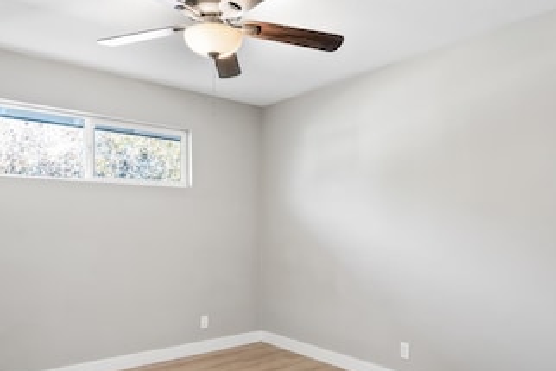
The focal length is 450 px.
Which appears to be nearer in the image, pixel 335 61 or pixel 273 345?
pixel 335 61

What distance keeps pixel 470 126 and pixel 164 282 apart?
2.89m

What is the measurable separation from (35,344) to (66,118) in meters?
1.85

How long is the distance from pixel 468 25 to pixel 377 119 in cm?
102

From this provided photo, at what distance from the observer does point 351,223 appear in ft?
13.1

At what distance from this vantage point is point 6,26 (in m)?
3.03

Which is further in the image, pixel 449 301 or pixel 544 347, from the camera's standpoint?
pixel 449 301

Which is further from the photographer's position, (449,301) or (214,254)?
(214,254)

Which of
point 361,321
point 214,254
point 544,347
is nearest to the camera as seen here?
point 544,347

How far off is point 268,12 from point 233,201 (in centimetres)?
226

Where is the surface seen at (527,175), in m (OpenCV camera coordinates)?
(1.58, -0.05, 2.93)

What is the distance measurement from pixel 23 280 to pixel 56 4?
201cm

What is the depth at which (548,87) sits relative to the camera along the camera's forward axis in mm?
2894

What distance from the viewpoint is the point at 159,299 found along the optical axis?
13.3 feet

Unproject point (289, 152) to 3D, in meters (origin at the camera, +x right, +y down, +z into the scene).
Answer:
(0.10, -0.32, 4.68)

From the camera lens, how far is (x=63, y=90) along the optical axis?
3.66m

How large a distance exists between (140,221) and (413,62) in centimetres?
268

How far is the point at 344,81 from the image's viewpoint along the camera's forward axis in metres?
4.19

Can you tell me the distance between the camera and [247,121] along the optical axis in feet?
16.1

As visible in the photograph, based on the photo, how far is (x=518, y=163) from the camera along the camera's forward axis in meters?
2.97

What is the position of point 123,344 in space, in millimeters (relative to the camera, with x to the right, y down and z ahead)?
(-1373, 1413, 3773)

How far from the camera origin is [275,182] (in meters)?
4.79

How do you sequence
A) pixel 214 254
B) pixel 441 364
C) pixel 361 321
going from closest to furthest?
pixel 441 364, pixel 361 321, pixel 214 254
